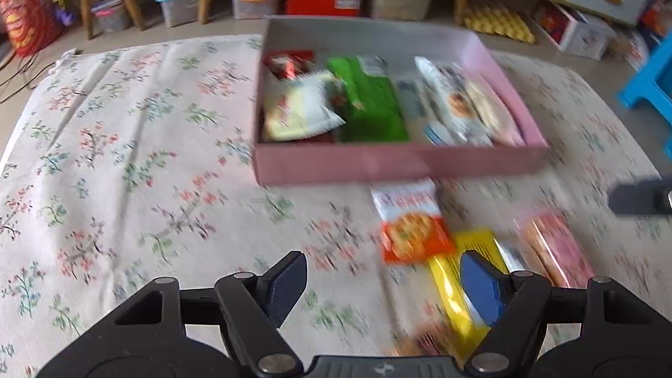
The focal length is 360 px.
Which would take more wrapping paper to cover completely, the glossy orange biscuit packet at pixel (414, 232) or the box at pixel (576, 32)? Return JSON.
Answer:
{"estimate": "the box"}
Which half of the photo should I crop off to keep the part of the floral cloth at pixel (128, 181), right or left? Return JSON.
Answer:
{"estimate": "right"}
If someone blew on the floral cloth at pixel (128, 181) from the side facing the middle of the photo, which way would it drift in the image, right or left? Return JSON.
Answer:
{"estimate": "left"}
